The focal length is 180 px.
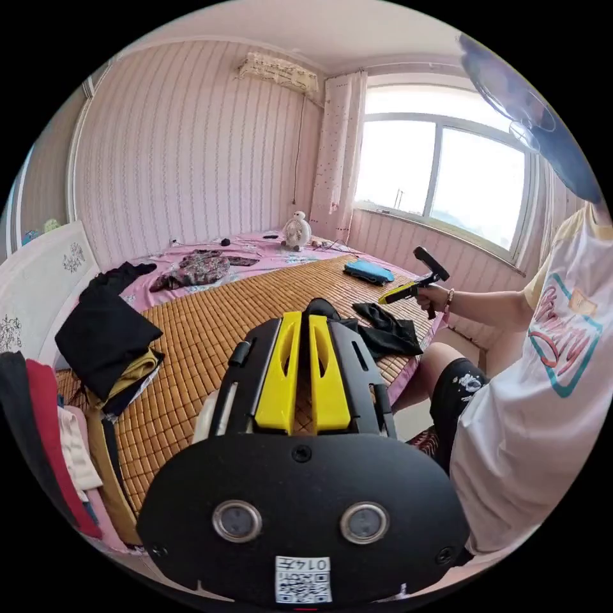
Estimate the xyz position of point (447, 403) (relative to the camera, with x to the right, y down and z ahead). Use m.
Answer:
(0.400, 0.264, 0.385)

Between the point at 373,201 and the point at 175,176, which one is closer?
the point at 175,176

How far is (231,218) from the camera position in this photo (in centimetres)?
186.4

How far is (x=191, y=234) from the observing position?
163.8 cm

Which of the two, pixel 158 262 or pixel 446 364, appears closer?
pixel 446 364

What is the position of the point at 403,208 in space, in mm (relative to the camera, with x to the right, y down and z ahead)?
(1170, -1284, 1827)

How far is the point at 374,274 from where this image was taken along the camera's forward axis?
1063 mm

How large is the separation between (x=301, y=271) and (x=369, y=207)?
1.646 m

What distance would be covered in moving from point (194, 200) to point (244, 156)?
77.3 centimetres

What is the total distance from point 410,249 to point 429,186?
825mm

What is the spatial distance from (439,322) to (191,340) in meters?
1.238

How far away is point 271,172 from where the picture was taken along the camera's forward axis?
1.845 meters

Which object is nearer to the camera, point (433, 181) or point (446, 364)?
point (446, 364)

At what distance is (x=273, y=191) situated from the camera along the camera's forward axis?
2.020 meters

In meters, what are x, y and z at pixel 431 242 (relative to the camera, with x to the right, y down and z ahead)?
(1.330, -0.755, 1.586)

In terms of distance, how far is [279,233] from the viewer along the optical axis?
207.5 cm

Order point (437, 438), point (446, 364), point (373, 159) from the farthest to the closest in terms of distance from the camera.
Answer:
point (373, 159), point (446, 364), point (437, 438)

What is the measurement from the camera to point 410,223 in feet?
5.576

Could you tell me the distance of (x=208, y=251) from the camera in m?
1.335

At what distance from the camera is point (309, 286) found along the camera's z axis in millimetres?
986

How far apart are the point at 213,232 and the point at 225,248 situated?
59.0 centimetres

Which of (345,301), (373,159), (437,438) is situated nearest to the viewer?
(437,438)

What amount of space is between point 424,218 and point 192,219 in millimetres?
2625
